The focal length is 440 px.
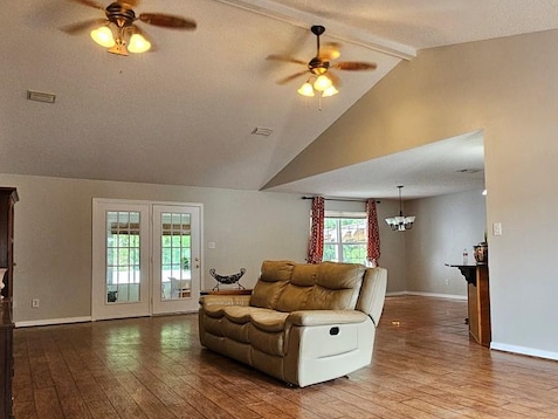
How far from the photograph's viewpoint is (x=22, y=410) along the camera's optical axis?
3010mm

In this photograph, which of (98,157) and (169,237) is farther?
(169,237)

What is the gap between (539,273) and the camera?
12.9 ft

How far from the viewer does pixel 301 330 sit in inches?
126

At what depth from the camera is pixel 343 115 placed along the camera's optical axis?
635 cm

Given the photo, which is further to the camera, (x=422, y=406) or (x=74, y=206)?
(x=74, y=206)

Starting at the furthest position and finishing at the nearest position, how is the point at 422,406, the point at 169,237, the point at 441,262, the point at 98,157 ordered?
the point at 441,262 → the point at 169,237 → the point at 98,157 → the point at 422,406

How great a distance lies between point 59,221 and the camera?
7105 millimetres

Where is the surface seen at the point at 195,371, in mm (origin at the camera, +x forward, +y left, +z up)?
(3853, 717, -1412)

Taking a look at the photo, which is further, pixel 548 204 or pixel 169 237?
pixel 169 237

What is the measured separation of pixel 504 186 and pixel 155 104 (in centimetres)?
412

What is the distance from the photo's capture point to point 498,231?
4.32m

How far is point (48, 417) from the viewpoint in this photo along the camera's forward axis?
9.39ft

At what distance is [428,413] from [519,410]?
0.59 metres

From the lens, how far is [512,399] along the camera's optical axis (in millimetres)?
2829

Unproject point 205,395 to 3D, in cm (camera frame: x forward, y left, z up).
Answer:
(319, 53, -134)

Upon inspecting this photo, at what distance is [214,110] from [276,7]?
2.06 meters

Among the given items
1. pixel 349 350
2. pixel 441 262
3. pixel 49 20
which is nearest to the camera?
pixel 349 350

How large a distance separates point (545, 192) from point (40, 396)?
14.8 ft

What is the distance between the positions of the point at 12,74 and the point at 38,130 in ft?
3.86

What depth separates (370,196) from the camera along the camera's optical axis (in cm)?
953

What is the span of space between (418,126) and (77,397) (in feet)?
14.1

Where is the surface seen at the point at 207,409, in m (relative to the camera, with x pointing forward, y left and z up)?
(2.90, 0.47, -1.32)
